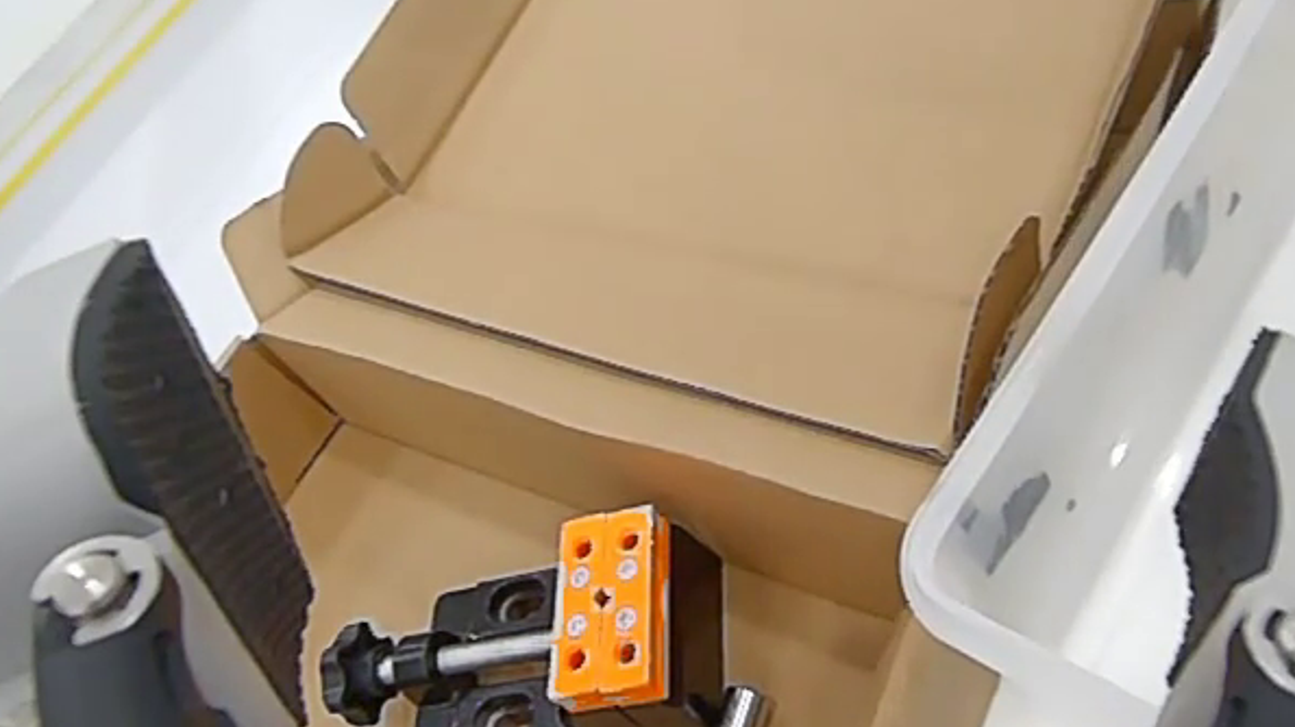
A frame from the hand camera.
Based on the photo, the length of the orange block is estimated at 56 mm.
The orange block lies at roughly 314 mm from the camera.
